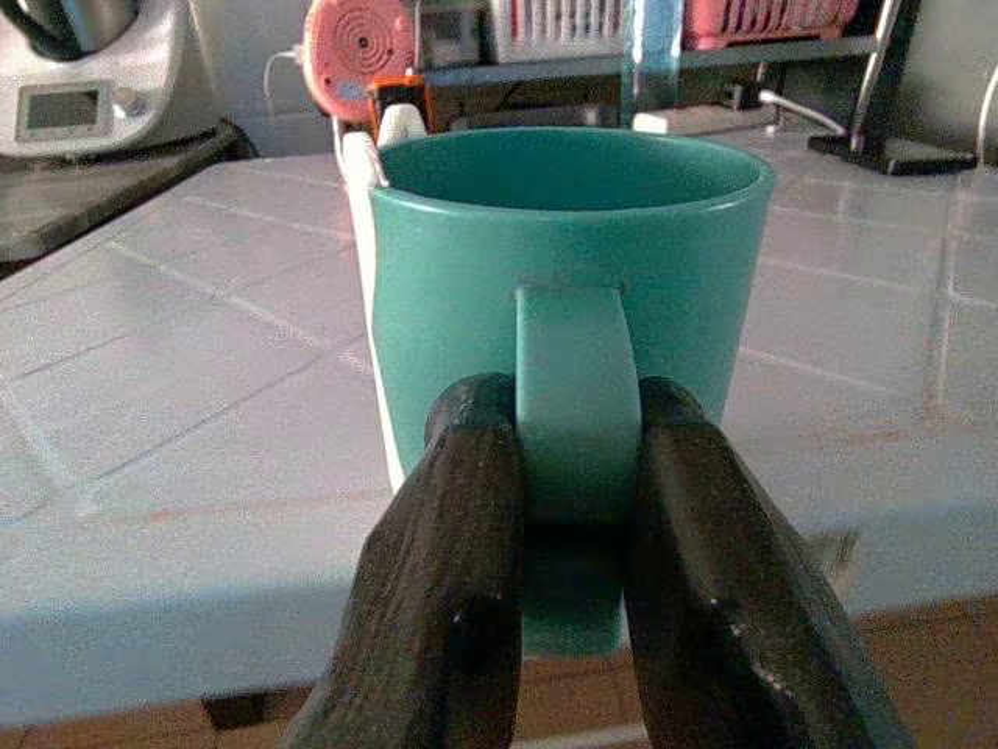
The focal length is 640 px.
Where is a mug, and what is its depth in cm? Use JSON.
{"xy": [577, 261], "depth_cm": 9.3}
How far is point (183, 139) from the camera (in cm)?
93.4
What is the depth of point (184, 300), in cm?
36.5
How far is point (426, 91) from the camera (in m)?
0.708
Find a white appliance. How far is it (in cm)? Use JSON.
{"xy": [141, 92], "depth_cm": 83.5}
